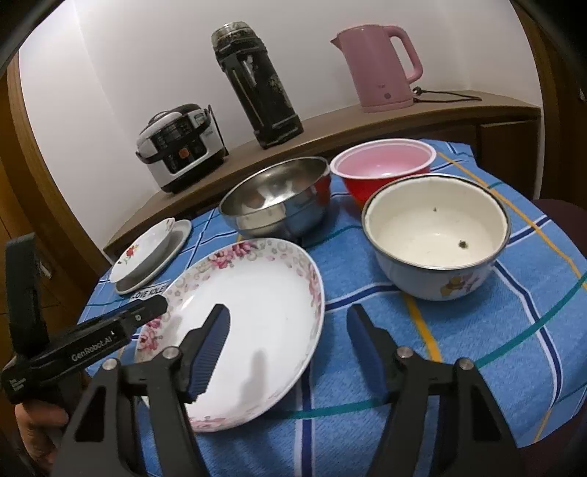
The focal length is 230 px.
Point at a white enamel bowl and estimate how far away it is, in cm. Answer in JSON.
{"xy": [437, 230], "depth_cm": 16.1}
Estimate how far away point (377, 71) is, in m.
0.358
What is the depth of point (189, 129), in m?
0.444
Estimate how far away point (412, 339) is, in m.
0.111
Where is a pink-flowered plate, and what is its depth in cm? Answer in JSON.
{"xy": [270, 285], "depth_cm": 19.3}
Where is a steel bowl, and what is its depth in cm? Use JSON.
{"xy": [292, 204], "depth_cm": 18.8}
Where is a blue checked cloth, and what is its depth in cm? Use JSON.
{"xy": [325, 429], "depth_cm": 9.1}
